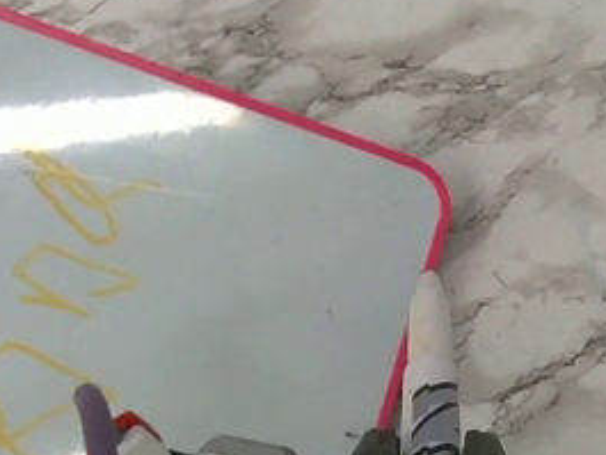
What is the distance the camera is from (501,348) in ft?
1.501

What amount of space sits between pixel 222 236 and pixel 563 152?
0.184m

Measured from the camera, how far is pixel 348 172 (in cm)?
45.9

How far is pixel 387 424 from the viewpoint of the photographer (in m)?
0.445

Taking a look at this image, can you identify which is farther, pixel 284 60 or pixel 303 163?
pixel 284 60

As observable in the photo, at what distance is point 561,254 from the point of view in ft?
1.504

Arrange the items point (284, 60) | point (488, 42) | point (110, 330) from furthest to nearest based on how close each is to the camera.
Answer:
point (284, 60) > point (488, 42) > point (110, 330)

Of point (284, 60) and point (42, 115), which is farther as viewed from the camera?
point (284, 60)

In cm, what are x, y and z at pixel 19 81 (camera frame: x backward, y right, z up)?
(-45.3, -12.7, 6.5)

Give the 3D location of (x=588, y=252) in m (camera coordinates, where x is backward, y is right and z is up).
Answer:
(-0.453, 0.148, -0.012)

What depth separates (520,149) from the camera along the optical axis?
1.590 ft

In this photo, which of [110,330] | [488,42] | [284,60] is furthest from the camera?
[284,60]

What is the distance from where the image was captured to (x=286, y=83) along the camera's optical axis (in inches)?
22.02

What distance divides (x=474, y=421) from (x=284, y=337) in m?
0.107

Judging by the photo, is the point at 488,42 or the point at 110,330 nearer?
the point at 110,330

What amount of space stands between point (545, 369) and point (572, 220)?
0.264ft

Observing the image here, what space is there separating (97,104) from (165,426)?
155mm

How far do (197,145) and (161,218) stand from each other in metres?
0.039

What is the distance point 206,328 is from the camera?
0.443 meters

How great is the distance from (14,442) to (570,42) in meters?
0.347

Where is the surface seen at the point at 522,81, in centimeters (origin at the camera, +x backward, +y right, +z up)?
(-49.6, 12.1, 8.1)

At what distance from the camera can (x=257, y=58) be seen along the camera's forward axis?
573 millimetres

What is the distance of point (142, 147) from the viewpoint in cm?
45.3
